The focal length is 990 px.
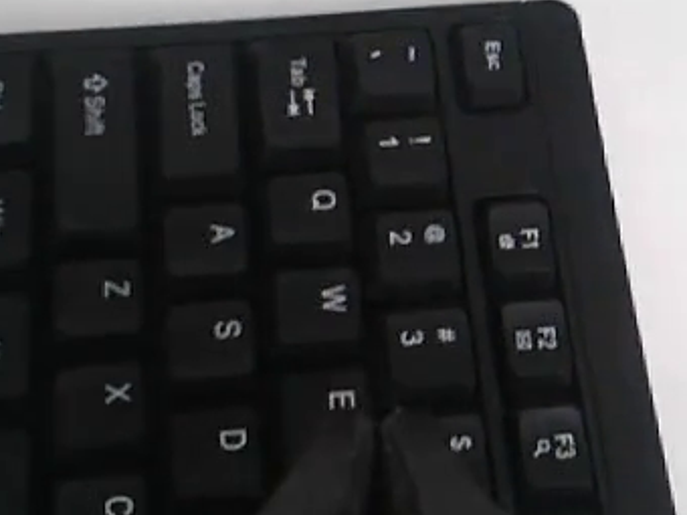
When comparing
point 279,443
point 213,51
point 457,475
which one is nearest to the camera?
point 457,475

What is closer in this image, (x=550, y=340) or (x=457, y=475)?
(x=457, y=475)

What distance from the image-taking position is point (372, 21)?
200 millimetres

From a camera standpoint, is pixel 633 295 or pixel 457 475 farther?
pixel 633 295

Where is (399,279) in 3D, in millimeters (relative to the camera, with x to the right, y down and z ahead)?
(10, 4, 179)

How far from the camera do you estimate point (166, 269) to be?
18.0cm

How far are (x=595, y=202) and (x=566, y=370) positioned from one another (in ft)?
0.113

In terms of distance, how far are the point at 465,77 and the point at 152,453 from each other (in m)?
0.092

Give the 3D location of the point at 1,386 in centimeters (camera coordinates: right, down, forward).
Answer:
(-5.8, 2.2, 17.2)

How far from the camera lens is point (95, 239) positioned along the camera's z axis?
0.181m

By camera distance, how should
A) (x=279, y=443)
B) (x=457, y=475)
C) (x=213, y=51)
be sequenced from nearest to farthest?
(x=457, y=475), (x=279, y=443), (x=213, y=51)

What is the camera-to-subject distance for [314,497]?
0.092 m

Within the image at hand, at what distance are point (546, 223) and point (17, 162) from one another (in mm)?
99

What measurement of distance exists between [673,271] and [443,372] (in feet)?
0.195

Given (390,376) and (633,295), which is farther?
(633,295)

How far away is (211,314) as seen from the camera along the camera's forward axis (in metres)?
0.177

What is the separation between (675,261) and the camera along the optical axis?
20.2 centimetres

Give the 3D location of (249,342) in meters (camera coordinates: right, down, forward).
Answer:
(-0.017, 0.015, 0.175)

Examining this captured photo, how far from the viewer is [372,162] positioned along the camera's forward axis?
187 millimetres

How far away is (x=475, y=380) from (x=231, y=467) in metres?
0.045

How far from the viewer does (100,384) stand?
17.2 cm

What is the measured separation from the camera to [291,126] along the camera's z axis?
18.9 centimetres
